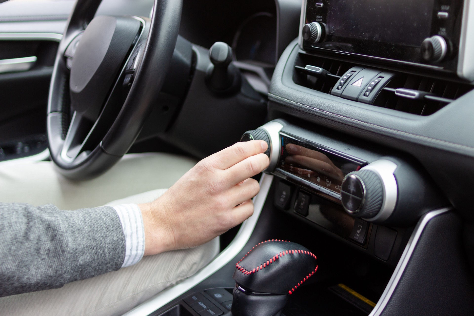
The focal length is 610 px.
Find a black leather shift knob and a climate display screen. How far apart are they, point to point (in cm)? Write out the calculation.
Black leather shift knob: at (275, 267), depth ≈ 68.3 cm
Climate display screen: at (315, 163), depth ≈ 78.0 cm
Offset across the image ≈ 12.9 cm
Depth offset = 78.0 - 68.3 = 9.7 cm
Total distance = √(offset across the image² + depth offset²) = √(12.9² + 9.7²) = 16.1 cm
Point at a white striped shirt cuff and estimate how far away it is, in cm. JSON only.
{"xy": [132, 232], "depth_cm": 72.6}
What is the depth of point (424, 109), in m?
0.723
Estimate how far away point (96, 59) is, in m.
0.949
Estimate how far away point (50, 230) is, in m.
0.672
